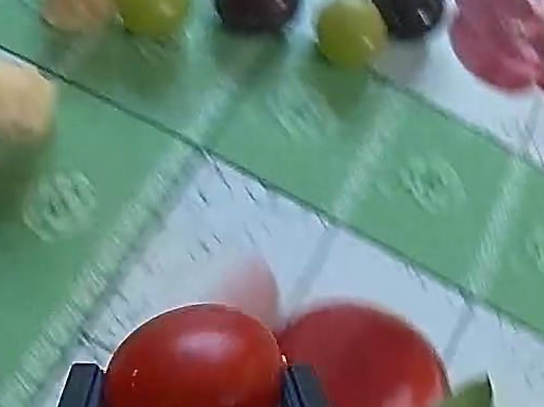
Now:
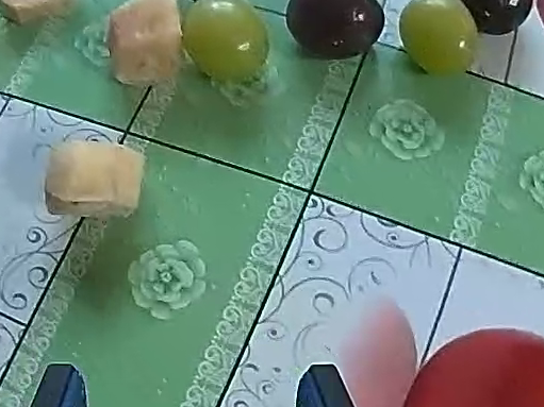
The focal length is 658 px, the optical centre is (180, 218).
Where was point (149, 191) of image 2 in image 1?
[55, 124]
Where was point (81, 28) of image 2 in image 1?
out of view
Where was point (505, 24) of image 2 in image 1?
[414, 37]
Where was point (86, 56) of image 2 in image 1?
out of view
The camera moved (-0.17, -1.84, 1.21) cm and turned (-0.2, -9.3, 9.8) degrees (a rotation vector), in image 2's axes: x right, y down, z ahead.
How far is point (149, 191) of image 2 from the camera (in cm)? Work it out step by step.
In image 1: (55, 124)
Lens distortion: small
Corrected for the turn = (55, 124) rotated by (0.2, 9.3, -9.8) degrees = (149, 137)
Disparity in y = 137 − 191 = -54 px
Pixels from centre = 137 − 218 = -81 px
Depth = (focal length × move down − pixels from centre × move ahead) ÷ disparity = (658 × (-1.84) − (-81) × 1.21) ÷ (-54) = (-1210.72 − (-98.01)) ÷ (-54) = -1112.71 ÷ (-54) = 20.6 cm
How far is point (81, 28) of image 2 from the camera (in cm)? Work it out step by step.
In image 1: out of view, so can't triangulate
Depth by eye ≈ 22.5 cm
